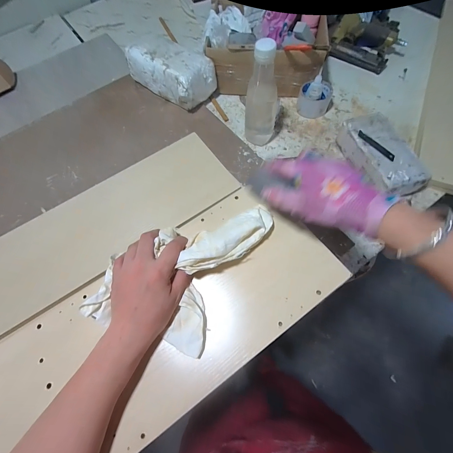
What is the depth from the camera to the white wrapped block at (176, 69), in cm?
66.4
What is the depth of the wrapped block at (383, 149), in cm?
54.3
